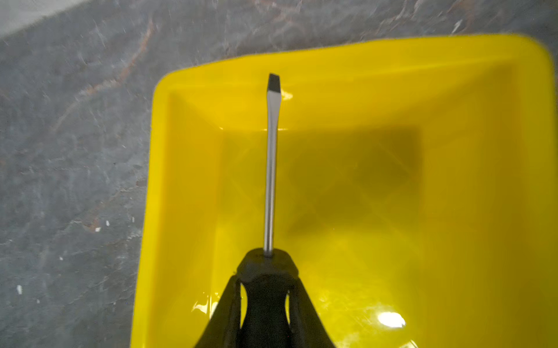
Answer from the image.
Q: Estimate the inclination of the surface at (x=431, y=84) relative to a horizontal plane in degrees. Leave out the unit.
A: 87
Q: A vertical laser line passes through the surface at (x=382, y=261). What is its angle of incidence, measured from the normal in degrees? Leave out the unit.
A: 0
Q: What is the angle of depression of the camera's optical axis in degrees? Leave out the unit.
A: 79
